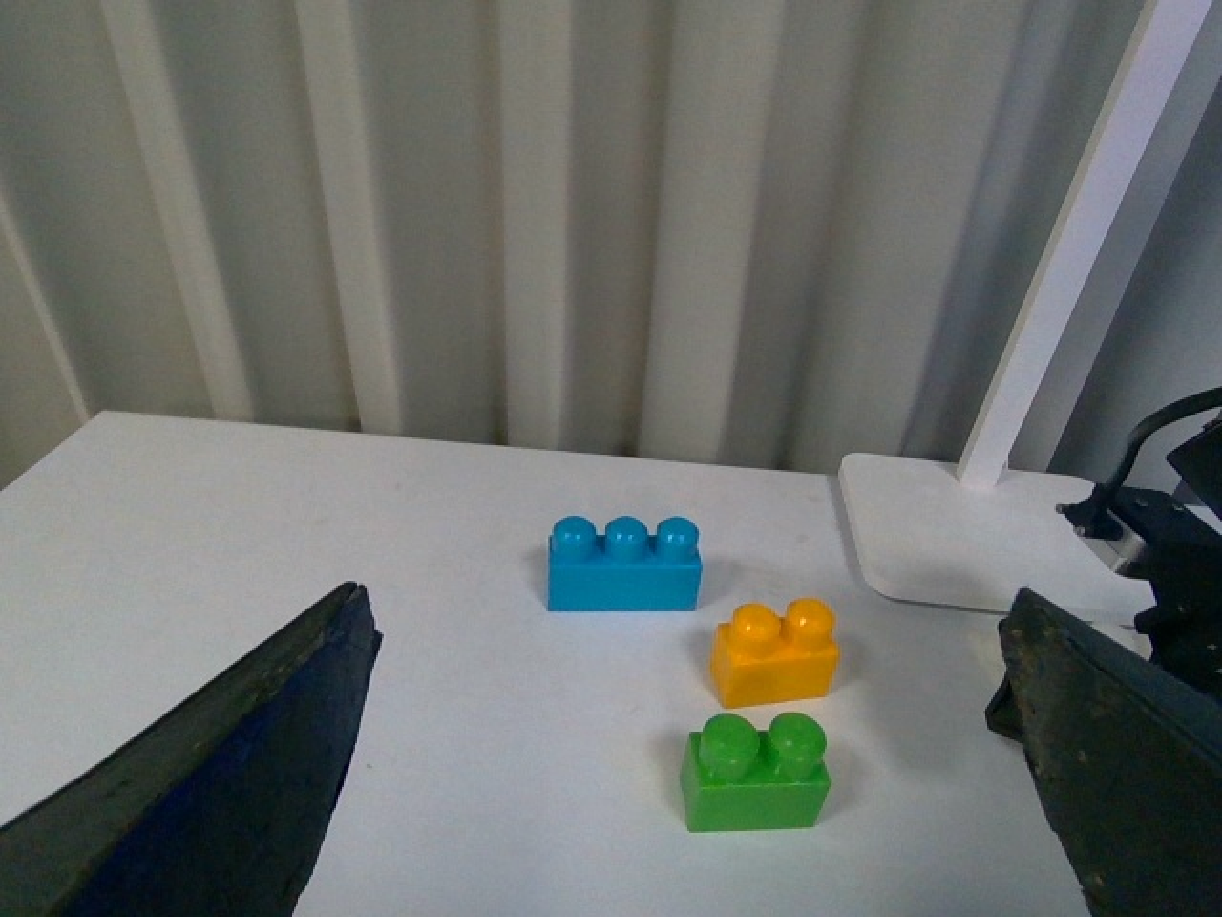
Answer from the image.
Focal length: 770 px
> what is distance of the pole at (1070, 249) to the camera
Measure in meters. Roughly is fine.
0.50 m.
> For my lab report, what is the width of the yellow block at (772, 652), in meters? Roughly is fine.
0.07 m.
> Compute the real length of the blue brick at (623, 562). Measure in meters. Roughly is fine.
0.10 m.
